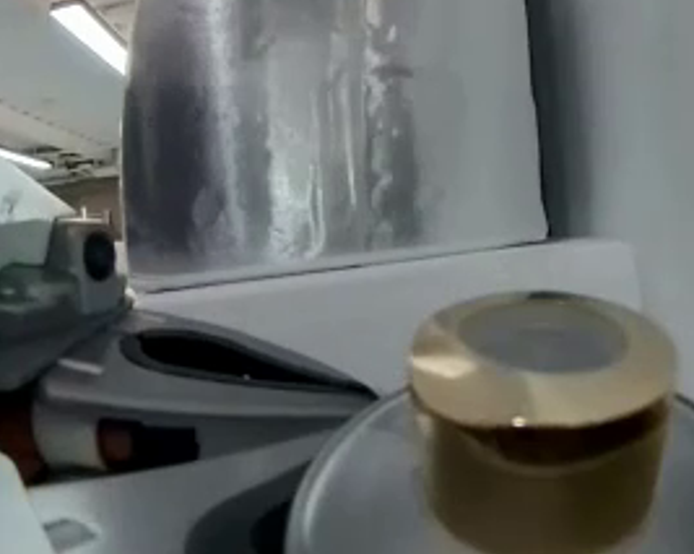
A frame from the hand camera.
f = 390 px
Compute the depth of point x=396, y=342 in camera coordinates.
26.7 centimetres
What's the camera depth reading for point x=323, y=342?
26.7 centimetres
farther from camera: point x=191, y=123 or point x=528, y=271?
Point x=191, y=123
Quick one: how much further out is point x=198, y=191 than point x=471, y=292?
5.3 centimetres
